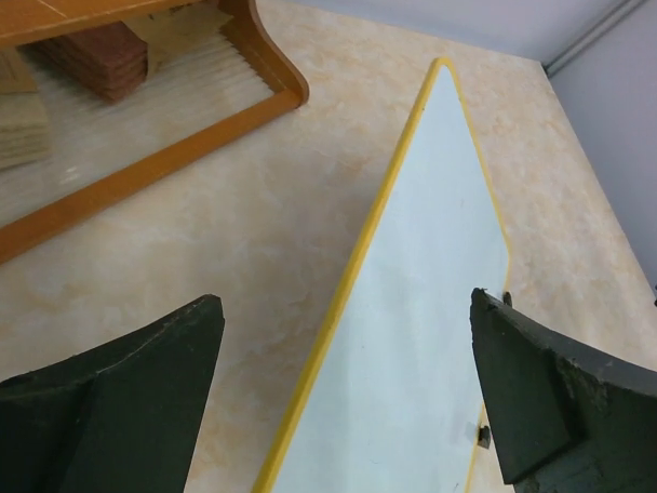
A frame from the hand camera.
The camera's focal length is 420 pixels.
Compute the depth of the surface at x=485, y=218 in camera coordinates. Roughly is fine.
The z-distance from the camera to the surface at x=485, y=218 is 415 mm.
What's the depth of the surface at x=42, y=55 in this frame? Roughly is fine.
Seen from the camera, the surface at x=42, y=55 lies at a depth of 352 mm.
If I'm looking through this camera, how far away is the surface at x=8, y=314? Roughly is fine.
The camera is separated from the surface at x=8, y=314 by 295 mm.
